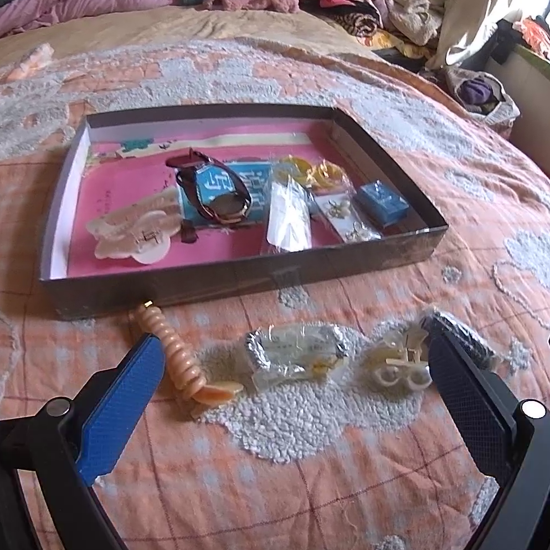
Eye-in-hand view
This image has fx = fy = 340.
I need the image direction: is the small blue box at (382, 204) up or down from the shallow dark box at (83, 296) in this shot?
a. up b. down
a

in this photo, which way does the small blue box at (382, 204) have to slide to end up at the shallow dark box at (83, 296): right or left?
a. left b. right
a

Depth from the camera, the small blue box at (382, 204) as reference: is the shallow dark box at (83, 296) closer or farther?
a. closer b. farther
a

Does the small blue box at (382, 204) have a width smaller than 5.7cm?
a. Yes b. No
a

